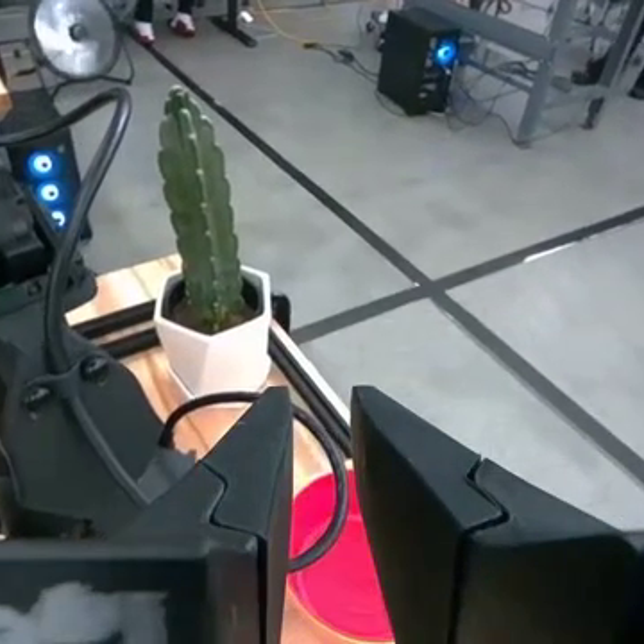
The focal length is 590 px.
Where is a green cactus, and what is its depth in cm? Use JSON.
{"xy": [192, 158], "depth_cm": 55.8}
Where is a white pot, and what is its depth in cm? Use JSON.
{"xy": [219, 364], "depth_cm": 66.2}
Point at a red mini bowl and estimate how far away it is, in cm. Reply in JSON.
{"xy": [335, 587], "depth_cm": 40.8}
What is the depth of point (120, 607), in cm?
3.5
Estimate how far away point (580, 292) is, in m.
2.340
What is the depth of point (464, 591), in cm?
6.3
